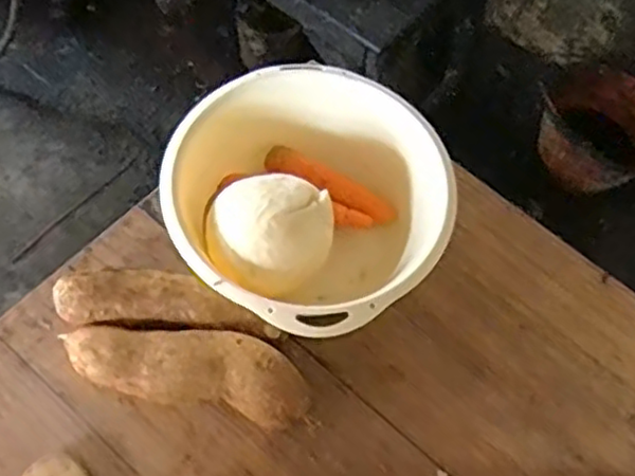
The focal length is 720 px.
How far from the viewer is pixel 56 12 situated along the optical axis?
1694 millimetres

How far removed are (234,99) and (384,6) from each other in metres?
0.670

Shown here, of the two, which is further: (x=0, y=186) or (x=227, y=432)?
(x=0, y=186)

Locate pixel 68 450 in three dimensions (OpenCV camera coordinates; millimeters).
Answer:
(-205, 175, 593)

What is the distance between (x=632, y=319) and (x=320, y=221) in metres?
0.323

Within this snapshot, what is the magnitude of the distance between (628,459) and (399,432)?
20.1cm

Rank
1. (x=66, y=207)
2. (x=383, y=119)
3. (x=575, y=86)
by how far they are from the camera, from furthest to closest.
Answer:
(x=575, y=86), (x=66, y=207), (x=383, y=119)

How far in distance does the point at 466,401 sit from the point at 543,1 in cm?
133.1

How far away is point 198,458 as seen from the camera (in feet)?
1.981

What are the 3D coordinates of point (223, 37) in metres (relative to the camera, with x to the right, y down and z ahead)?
(-0.217, -0.465, 1.667)

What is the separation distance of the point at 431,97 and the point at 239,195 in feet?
3.583

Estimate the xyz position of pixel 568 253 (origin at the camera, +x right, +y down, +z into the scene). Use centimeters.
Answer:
(25.1, 1.5, 71.5)

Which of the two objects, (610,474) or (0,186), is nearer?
(610,474)

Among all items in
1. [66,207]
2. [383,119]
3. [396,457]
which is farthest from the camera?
[66,207]

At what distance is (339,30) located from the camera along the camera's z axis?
1.255m

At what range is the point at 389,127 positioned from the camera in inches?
26.80

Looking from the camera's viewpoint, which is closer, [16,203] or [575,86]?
[16,203]

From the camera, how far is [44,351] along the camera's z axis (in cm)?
63.2

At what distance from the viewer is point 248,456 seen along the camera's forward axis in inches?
23.64

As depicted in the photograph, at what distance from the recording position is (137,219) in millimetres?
687

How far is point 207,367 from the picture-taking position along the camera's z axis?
581 millimetres

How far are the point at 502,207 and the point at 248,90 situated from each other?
28.2 cm

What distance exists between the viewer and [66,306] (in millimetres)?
600
